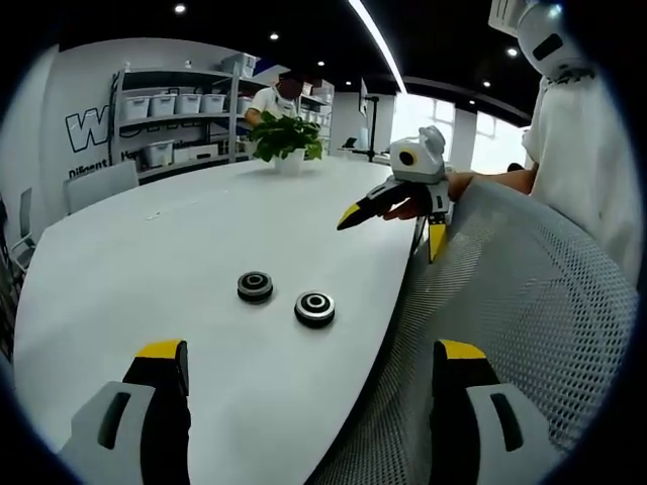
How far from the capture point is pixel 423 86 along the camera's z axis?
3698 millimetres

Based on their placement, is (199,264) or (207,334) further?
(199,264)

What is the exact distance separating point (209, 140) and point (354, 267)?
2926 mm

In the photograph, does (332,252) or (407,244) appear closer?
(332,252)

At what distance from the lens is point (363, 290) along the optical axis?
11.02 inches

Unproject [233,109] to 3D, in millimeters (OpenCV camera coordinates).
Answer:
(-1043, -1619, 1987)

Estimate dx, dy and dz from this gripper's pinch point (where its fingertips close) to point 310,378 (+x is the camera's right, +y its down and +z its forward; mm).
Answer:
(-13, 58, 49)

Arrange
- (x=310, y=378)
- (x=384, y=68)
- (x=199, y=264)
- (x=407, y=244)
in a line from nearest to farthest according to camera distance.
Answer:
(x=310, y=378) → (x=199, y=264) → (x=407, y=244) → (x=384, y=68)

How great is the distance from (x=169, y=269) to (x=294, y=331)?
0.746ft

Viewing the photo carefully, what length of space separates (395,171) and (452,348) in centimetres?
27.7

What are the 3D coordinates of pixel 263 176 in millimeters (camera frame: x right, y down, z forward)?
(-265, -321, 912)

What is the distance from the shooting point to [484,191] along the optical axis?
0.786ft

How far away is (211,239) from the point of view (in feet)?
1.206

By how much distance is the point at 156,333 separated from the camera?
0.561 feet

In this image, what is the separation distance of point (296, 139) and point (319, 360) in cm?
88.6

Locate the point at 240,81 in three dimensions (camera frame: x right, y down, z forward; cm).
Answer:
(-103.2, -209.8, 196.1)

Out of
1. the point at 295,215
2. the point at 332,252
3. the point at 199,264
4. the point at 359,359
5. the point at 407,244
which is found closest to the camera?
the point at 359,359

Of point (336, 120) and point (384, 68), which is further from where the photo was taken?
point (336, 120)

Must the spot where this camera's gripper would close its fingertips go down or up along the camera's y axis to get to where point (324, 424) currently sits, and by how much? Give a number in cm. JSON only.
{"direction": "down", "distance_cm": 8.1}

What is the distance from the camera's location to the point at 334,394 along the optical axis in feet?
0.495

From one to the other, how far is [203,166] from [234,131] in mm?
587

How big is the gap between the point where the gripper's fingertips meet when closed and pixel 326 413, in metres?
0.078

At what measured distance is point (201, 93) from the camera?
1917 millimetres

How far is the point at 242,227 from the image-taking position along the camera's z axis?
423 millimetres

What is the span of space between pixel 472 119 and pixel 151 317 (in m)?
6.237

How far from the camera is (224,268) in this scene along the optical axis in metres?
0.296

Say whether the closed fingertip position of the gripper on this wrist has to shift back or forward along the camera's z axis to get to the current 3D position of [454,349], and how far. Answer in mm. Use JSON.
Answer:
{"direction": "back", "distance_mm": 33}
